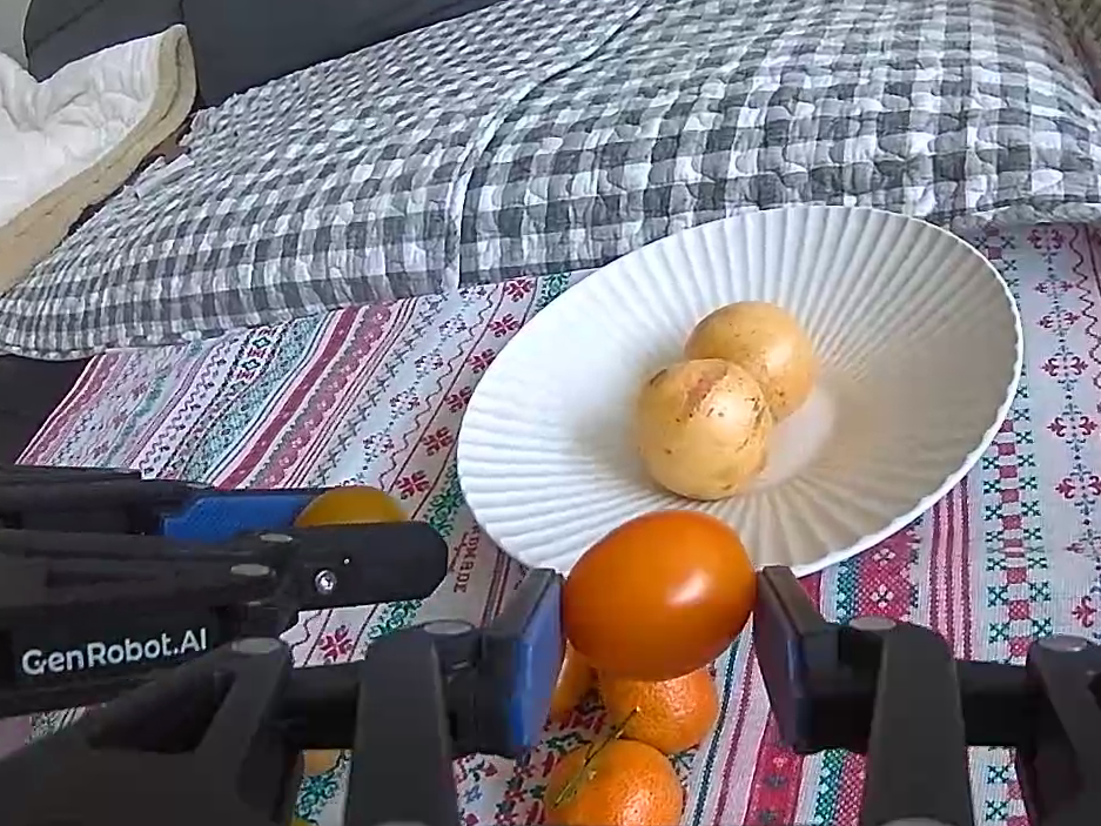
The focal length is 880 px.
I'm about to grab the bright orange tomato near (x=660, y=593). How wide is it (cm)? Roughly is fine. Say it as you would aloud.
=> three centimetres
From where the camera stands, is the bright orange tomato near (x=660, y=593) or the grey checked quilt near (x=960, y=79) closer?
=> the bright orange tomato
